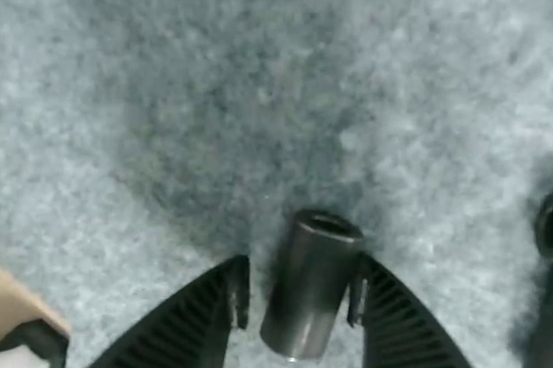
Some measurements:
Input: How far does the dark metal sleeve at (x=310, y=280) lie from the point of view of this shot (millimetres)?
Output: 108 mm
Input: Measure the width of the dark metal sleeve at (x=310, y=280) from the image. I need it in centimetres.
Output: 1.8 cm
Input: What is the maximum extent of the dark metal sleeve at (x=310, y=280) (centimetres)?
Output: 3.7 cm
